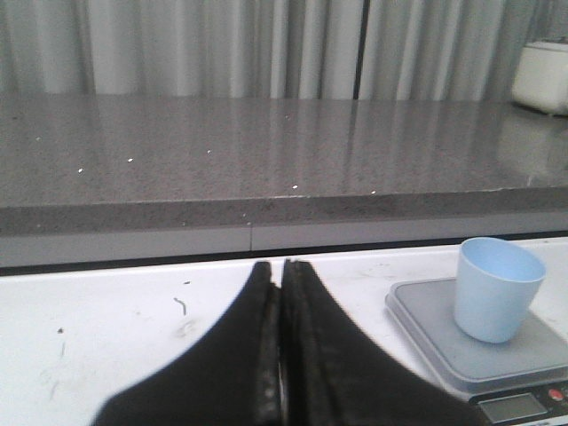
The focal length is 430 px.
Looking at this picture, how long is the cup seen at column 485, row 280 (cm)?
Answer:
10.2 cm
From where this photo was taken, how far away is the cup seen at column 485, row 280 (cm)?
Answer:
39.5 cm
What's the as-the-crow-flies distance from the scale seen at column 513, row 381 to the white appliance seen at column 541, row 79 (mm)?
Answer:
1012 mm
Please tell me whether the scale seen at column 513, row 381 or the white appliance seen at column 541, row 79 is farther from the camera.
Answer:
The white appliance
